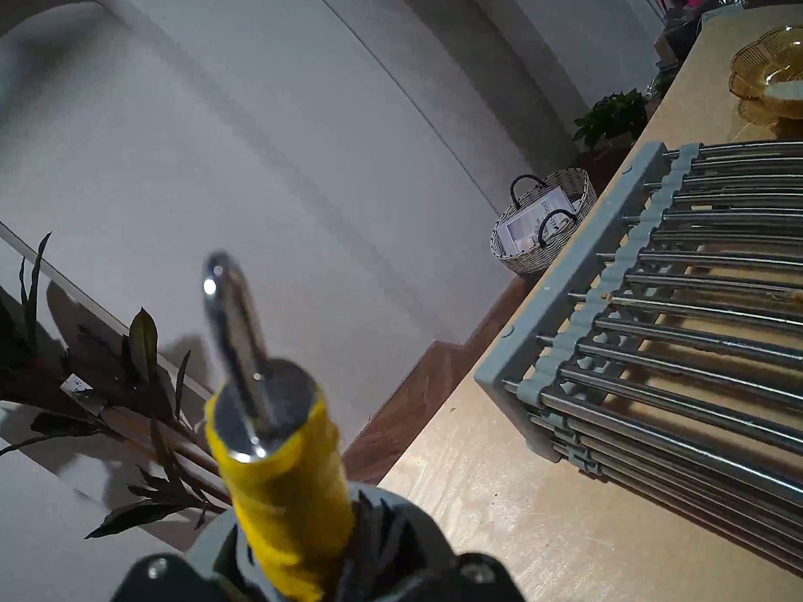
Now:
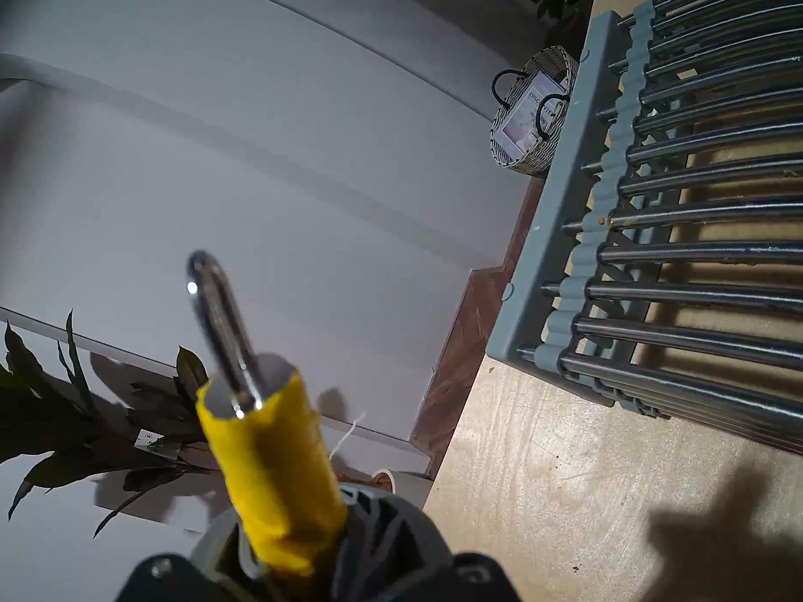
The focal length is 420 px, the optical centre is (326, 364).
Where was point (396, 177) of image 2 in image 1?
[399, 231]
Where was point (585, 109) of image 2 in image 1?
[614, 210]
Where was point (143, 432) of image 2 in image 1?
[73, 378]
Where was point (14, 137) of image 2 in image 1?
[62, 50]
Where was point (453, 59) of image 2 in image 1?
[486, 148]
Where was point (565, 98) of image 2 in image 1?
[572, 217]
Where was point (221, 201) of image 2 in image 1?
[232, 189]
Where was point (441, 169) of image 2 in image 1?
[440, 240]
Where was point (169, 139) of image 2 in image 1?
[206, 113]
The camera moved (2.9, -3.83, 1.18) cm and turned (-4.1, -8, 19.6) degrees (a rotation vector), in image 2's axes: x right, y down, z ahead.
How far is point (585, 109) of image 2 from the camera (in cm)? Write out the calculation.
Same point in image 1: (614, 210)
Lens distortion: too large to triangulate
Depth ≈ 19.1 cm
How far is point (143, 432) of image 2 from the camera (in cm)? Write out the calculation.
Same point in image 1: (73, 378)
Lens distortion: too large to triangulate
Depth ≈ 120.5 cm
